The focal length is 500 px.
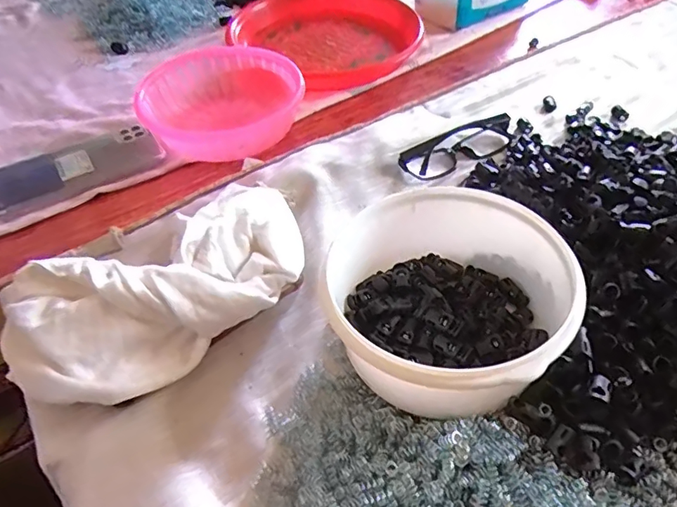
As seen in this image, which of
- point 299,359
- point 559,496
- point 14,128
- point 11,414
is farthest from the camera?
point 11,414

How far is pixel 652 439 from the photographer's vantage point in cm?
28.1

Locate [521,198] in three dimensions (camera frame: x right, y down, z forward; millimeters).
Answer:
(159, -48, 419)

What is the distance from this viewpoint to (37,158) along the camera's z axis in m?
0.554

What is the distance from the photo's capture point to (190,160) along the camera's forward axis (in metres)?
0.538

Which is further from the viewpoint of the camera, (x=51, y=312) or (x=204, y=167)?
(x=204, y=167)

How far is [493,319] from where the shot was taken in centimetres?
35.4

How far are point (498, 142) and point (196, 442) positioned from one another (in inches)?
16.10

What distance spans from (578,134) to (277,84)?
1.172 ft

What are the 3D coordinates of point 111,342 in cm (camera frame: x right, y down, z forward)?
(-15.3, 6.0, 34.9)

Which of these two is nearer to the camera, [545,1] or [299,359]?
[299,359]

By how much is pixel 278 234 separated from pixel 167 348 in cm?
11.8

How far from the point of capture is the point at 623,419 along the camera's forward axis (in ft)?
0.907

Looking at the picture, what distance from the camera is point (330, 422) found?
1.060 ft

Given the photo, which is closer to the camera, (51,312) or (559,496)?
(559,496)

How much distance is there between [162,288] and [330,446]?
153 millimetres

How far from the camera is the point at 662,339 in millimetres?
288

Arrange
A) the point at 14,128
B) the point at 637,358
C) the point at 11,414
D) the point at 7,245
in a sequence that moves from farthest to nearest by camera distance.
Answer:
the point at 11,414 → the point at 14,128 → the point at 7,245 → the point at 637,358

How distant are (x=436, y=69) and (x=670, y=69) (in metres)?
0.304

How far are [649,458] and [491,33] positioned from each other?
641mm

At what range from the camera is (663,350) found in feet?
0.936

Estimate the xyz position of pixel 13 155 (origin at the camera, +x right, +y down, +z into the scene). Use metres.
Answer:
(-0.358, -0.109, 0.577)

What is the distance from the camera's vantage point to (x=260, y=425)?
1.106 feet
